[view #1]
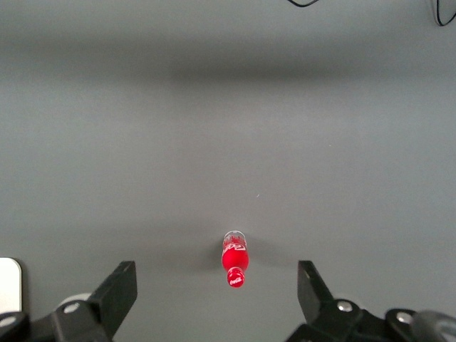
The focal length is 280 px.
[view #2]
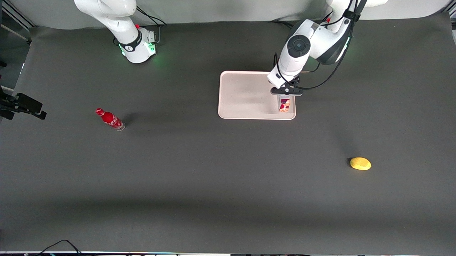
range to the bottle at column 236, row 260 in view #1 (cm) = 54.2
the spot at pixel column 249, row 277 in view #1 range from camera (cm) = 65.5
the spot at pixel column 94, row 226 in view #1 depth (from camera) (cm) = 63.8
